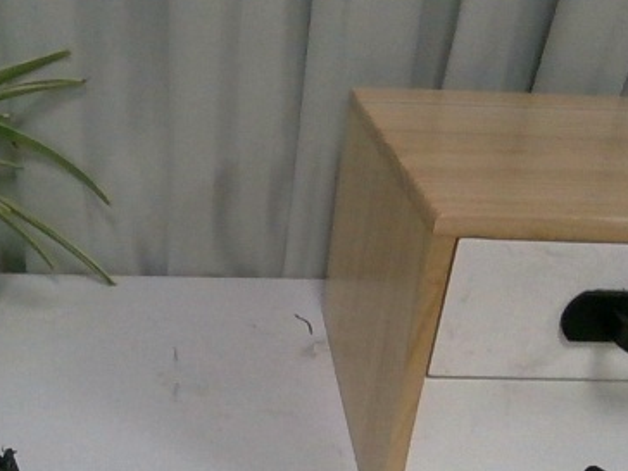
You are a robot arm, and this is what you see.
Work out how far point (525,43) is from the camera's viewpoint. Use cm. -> around 62.6 cm
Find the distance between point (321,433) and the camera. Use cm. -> around 49.3 cm
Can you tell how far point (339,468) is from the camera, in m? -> around 0.461 m
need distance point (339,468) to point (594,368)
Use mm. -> around 178 mm
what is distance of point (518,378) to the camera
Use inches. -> around 14.8 in
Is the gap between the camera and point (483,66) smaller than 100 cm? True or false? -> true
